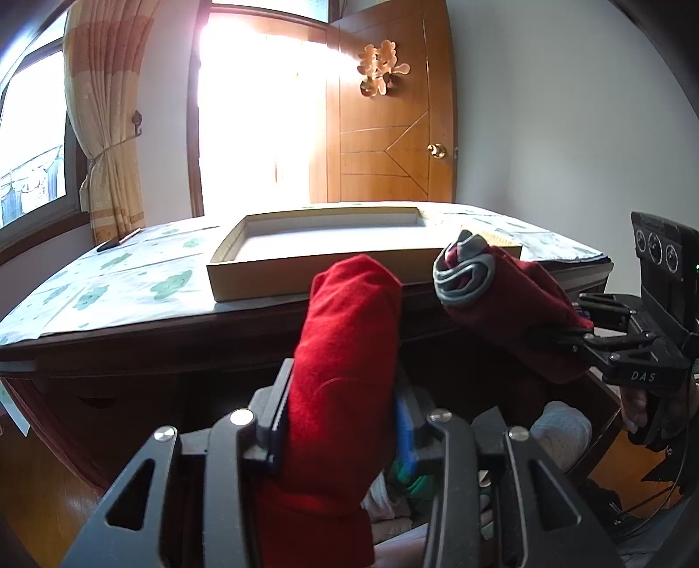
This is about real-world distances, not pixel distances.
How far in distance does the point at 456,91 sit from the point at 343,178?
810mm

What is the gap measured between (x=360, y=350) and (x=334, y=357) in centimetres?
1.0

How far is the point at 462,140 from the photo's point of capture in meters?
0.926

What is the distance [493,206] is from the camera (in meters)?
0.950

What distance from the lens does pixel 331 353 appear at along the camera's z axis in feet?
0.316

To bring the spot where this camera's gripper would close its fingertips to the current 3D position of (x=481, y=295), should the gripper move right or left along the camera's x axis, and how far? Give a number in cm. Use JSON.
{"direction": "right", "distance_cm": 8.2}

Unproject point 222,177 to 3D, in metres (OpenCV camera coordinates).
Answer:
(-1.304, -1.331, 2.480)

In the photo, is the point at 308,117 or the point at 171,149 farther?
the point at 308,117

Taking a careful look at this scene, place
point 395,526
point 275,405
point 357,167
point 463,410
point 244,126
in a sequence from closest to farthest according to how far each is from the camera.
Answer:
point 275,405, point 395,526, point 463,410, point 357,167, point 244,126

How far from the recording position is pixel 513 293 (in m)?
0.138

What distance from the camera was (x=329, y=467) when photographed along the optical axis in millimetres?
75

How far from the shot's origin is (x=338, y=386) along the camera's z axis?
0.293ft

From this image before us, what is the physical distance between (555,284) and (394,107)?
4.139 ft

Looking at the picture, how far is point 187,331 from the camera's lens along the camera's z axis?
182 millimetres

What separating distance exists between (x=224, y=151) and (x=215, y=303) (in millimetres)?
2940

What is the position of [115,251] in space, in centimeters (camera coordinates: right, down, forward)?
(-47.7, -10.3, 40.3)

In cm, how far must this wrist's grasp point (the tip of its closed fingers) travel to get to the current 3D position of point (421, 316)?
13.5

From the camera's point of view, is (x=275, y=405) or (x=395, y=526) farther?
(x=395, y=526)

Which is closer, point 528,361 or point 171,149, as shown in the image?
point 528,361

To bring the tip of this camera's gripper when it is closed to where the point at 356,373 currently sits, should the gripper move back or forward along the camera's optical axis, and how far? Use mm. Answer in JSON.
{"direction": "back", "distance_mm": 37}

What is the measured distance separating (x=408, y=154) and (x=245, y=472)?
1.301 metres

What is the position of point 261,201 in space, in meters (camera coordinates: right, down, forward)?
(-0.944, -1.151, 2.865)

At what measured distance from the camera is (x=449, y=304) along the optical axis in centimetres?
15.6

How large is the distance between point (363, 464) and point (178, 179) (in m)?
1.349

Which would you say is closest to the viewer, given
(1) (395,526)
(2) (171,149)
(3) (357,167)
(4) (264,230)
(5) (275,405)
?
(5) (275,405)

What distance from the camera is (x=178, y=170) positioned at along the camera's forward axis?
97.1cm

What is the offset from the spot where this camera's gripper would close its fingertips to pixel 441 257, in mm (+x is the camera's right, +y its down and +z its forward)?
(64, -62, 33)
